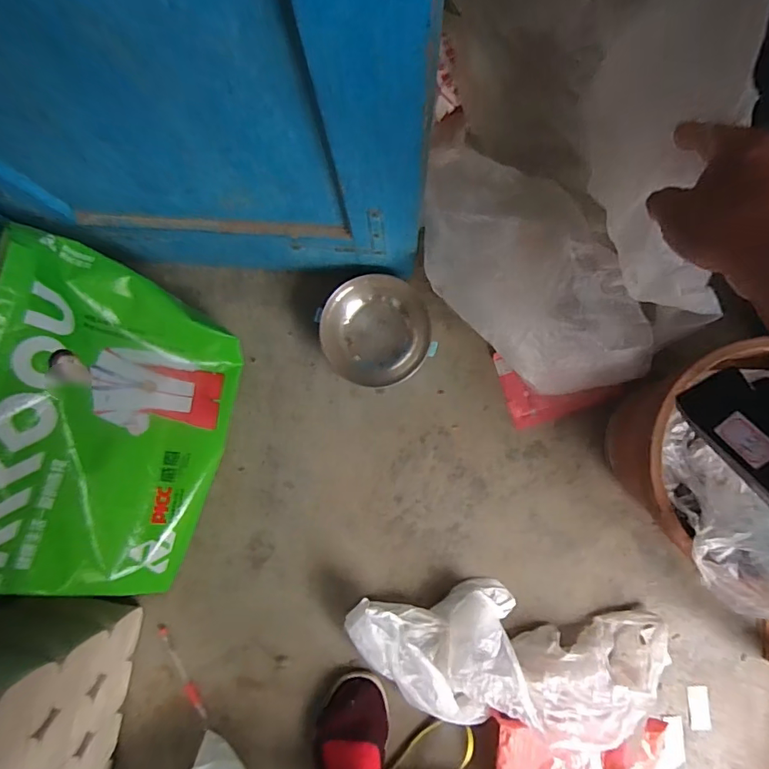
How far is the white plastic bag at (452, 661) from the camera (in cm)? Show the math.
Endpoints: (348, 613), (536, 726)
Real size ≈ 28.9 cm
Size in pixels = √((536 - 348)² + (726 - 613)²) = 219 px
Focal length ≈ 470 px
Depth = focal length · real size / size in pixels = 470 · 28.9 / 219 = 62.0 cm
